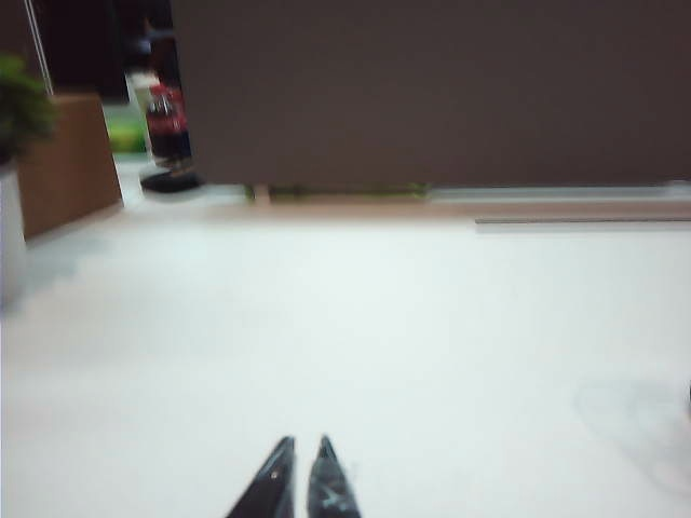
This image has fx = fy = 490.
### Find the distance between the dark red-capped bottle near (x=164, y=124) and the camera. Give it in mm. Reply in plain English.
The estimated depth of the dark red-capped bottle near (x=164, y=124) from the camera is 918mm.

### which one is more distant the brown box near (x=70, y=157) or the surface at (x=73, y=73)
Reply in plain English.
Comparing how far the brown box near (x=70, y=157) and the surface at (x=73, y=73) are from the camera, the farther is the surface at (x=73, y=73).

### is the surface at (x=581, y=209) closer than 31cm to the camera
Nope.

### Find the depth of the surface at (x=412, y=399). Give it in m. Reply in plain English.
In camera coordinates, the surface at (x=412, y=399) has a depth of 0.367m.

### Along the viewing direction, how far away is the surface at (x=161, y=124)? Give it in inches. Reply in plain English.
From the viewpoint of this photo, the surface at (x=161, y=124) is 36.2in away.

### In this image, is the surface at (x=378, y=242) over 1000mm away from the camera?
Nope.

